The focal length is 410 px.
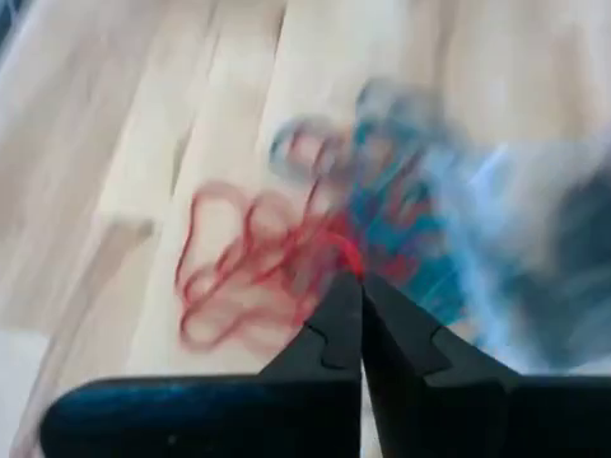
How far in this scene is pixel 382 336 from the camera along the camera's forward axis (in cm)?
7.9

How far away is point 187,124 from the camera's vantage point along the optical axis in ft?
0.917

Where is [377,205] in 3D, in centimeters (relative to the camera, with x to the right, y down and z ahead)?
(4.5, -1.5, 25.9)

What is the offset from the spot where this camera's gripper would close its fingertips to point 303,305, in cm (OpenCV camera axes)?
(-1.6, 2.6, 13.1)

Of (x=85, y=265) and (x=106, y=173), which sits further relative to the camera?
(x=106, y=173)

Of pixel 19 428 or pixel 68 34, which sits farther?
pixel 68 34

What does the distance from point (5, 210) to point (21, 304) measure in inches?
2.37

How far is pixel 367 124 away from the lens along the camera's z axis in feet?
0.930

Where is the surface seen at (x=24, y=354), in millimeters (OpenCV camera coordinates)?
(-150, 67, 228)

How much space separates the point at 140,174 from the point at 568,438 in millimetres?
268

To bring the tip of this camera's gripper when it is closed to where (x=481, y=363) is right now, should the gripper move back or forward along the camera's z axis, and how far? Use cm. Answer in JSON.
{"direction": "back", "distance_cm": 4.7}

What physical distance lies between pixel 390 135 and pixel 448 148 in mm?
41

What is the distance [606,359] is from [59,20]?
0.427 meters

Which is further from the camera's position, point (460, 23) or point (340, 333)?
point (460, 23)

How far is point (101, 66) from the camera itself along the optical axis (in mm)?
292

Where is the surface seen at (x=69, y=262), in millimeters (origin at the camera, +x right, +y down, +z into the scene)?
(-137, 20, 245)

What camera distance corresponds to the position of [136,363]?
228mm

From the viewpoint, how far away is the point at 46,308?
236 millimetres

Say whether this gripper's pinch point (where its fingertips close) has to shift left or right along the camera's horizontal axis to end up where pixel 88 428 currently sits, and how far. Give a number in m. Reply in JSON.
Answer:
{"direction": "left", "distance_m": 0.035}

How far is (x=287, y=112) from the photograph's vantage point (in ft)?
0.934

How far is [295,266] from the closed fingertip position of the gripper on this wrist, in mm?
139

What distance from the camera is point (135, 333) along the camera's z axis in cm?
23.3

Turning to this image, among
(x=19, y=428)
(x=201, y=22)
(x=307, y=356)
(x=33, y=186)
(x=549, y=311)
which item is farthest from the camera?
(x=201, y=22)

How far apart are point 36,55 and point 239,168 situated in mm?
168

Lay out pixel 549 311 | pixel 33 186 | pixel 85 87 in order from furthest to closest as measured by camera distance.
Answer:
1. pixel 85 87
2. pixel 33 186
3. pixel 549 311

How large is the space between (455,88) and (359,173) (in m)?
0.104

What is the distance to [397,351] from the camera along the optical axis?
0.229 ft
